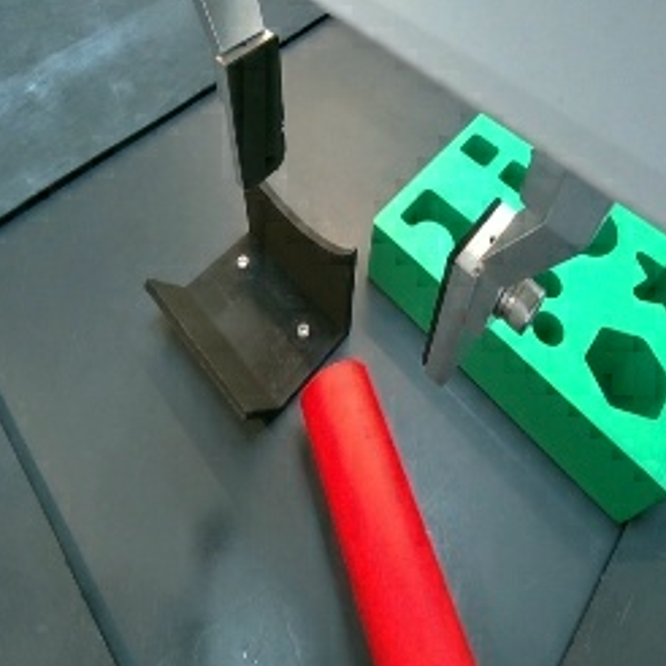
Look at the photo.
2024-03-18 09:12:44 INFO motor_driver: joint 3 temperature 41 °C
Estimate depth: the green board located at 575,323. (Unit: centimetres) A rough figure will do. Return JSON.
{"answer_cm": 29}
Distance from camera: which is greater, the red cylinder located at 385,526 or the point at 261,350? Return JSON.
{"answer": "point at 261,350"}
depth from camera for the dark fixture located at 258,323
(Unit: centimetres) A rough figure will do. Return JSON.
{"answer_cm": 34}
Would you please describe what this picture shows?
A robot gripper's fingers are seen above a dark surface, with a rod-like object and a green block with shaped holes nearby.
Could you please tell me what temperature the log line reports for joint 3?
The log line reports 41 °C.
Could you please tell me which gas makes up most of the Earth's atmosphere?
Nitrogen makes up most of the Earth's atmosphere.
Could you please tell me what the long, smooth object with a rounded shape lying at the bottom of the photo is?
It is a red cylinder.
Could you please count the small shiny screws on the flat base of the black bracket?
There are two screws on it.
